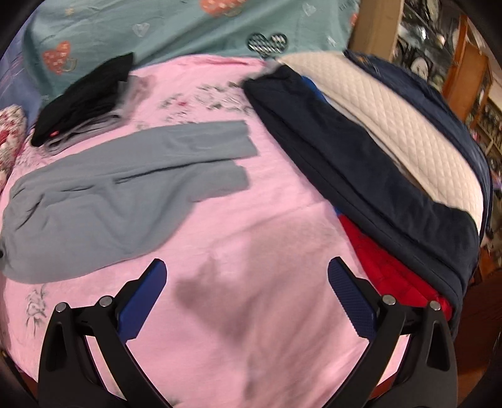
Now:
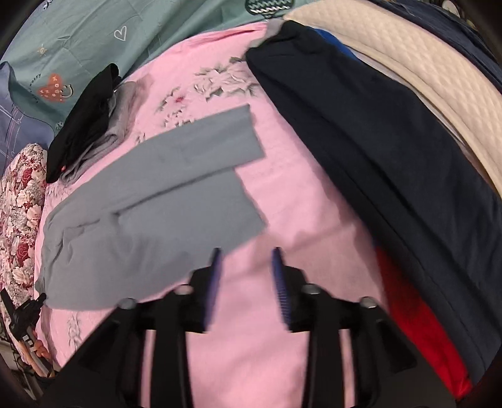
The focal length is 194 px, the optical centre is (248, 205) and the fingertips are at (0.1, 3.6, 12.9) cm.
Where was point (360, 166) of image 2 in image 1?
[326, 170]
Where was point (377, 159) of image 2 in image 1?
[339, 168]
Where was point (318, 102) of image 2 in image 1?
[298, 128]
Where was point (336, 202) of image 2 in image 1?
[310, 190]
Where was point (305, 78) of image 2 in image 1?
[289, 110]
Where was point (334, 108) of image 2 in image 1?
[309, 133]
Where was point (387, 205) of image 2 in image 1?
[345, 192]
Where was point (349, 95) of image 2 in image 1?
[319, 127]
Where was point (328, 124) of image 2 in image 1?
[304, 143]
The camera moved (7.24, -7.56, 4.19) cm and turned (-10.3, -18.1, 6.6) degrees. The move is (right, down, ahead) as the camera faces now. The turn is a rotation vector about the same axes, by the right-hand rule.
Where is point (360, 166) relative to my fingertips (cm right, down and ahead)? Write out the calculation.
Match in image 1: (326, 170)
Lens distortion: noticeable, but triangulation still works here
Without the rotation = (326, 170) rotated by (10.3, 18.1, -6.6) degrees = (411, 104)
Parallax in y = 104 - 166 = -62 px
Pixels from centre = 104 - 205 = -101 px
Depth = (focal length * move down - pixels from centre * move ahead) / parallax = (194 * (-7.56) - (-101) * 4.19) / (-62) = (-1466.64 - (-423.19)) / (-62) = -1043.45 / (-62) = 16.8 cm
Right of the camera: about 11.2 cm
Down from the camera: about -3.8 cm
From the fingertips = (right, down, depth) - fingertips = (11.2, -3.8, 16.8) - (0.1, 3.6, 12.9) = (11.1, -7.4, 3.9) cm
Between the fingers? no
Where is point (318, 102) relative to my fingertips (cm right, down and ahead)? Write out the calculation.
Match in image 1: (298, 128)
Lens distortion: too large to triangulate
Estimated depth: about 20.4 cm
Right of the camera: about 8.7 cm
Down from the camera: about -12.7 cm
From the fingertips = (right, down, depth) - fingertips = (8.7, -12.7, 20.4) - (0.1, 3.6, 12.9) = (8.6, -16.3, 7.5) cm
Between the fingers? no
